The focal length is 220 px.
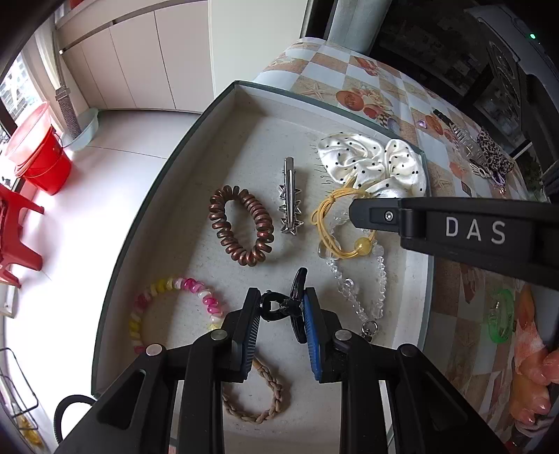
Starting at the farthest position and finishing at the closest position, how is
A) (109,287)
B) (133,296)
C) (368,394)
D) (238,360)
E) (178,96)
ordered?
(178,96) > (133,296) > (109,287) > (238,360) > (368,394)

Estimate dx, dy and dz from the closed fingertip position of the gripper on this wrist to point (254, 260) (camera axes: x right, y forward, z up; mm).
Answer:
(-17, 6, 21)

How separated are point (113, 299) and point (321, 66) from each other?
0.407 meters

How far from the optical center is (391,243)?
0.571ft

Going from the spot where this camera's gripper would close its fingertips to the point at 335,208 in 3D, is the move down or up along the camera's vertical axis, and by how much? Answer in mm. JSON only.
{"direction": "up", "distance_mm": 60}

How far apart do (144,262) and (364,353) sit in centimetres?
14.6

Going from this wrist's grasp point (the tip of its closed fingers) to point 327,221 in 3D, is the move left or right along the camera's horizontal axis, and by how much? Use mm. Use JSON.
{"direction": "right", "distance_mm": 36}

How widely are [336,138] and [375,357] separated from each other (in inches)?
7.01

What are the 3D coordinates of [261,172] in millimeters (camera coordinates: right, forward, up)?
(-17, 174, 55)

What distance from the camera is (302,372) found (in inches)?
5.12

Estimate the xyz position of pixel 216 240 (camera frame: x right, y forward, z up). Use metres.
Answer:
(-0.048, 0.150, -0.001)

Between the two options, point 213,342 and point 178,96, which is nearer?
point 213,342

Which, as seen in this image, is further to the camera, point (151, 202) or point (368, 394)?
point (151, 202)

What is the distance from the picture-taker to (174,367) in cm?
6.3

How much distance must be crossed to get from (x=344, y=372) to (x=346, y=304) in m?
0.090

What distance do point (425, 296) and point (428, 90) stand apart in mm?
518

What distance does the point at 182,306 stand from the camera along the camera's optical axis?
13.2 cm

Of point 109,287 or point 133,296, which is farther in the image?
point 133,296

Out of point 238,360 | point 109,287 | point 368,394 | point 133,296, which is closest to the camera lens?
point 368,394

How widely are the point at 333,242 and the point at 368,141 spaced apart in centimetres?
10.4

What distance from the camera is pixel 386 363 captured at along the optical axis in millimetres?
65

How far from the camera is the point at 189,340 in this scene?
125mm

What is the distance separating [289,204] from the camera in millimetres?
160

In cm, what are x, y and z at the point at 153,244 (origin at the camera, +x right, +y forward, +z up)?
(-9.4, 13.8, -0.5)

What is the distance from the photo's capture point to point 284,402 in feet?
0.397

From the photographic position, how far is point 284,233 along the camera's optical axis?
0.159 meters

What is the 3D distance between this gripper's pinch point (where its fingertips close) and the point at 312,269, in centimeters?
3.4
